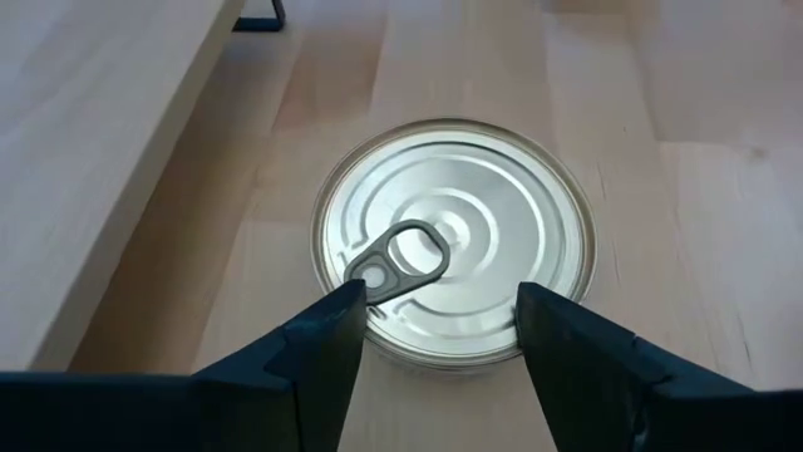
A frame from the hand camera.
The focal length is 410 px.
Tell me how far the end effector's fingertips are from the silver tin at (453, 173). The gap is 4.6 cm.
